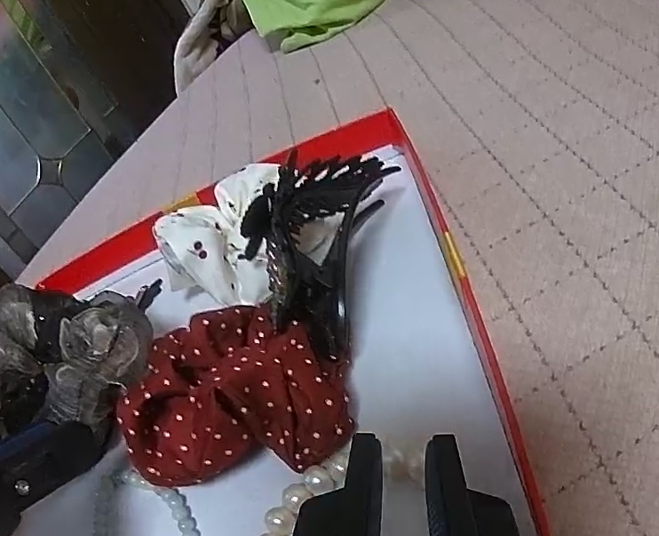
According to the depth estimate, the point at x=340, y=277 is 19.9 centimeters from the camera.
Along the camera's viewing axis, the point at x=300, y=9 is 49.1 centimeters out.
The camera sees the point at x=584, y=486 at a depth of 13.6 centimeters.
